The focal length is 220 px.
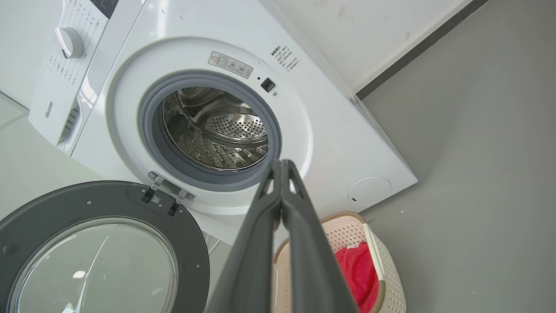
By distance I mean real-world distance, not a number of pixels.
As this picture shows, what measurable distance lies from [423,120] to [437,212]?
1.087 feet

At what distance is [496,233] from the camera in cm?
41.7

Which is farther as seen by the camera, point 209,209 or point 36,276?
point 209,209

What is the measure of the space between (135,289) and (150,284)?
3.0 centimetres

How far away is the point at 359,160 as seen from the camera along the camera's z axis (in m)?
0.532

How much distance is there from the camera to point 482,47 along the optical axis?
2.278 feet

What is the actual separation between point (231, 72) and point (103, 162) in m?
0.433

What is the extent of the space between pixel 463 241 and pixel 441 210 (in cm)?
8.3

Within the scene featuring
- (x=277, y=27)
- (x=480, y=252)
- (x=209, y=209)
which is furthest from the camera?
(x=209, y=209)

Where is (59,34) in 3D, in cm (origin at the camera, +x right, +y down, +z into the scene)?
(-41.0, -22.8, 38.2)

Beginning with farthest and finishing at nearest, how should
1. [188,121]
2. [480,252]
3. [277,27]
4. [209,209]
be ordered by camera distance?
[188,121] > [209,209] > [480,252] > [277,27]

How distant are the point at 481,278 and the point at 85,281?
0.794 meters

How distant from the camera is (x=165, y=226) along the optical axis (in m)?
0.564

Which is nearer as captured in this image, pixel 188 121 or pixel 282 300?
pixel 282 300

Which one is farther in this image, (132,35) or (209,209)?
(209,209)

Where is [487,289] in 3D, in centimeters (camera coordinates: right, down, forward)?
(38.5, 24.5, 38.1)

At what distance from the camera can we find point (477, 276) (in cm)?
40.3

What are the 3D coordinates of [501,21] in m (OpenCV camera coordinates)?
(0.760, -0.457, 0.688)

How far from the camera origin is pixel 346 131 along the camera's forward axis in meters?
0.484

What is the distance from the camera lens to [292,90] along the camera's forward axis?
0.442m

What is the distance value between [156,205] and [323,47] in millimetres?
863

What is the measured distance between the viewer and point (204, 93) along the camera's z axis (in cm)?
84.0

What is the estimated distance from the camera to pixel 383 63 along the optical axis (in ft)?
3.117
